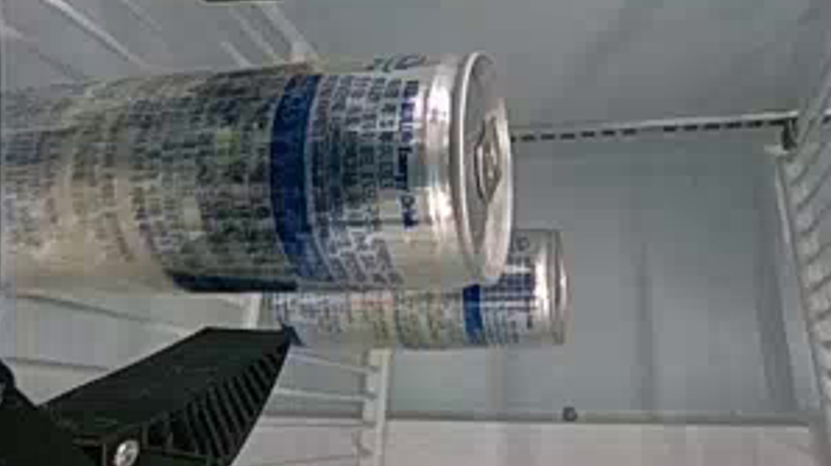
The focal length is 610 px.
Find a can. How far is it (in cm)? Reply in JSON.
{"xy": [285, 177], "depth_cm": 11.6}
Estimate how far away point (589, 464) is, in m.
0.367
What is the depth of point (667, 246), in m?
0.426
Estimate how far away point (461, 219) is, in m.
0.115
